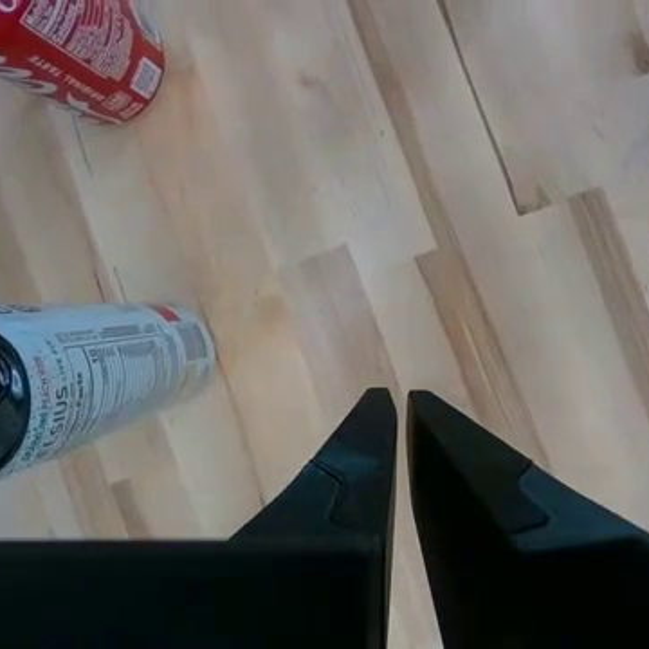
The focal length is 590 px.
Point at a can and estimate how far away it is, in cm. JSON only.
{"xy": [4, 381], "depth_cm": 17.3}
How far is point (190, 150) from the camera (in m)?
0.32
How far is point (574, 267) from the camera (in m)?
0.29
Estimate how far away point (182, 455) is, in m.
0.33
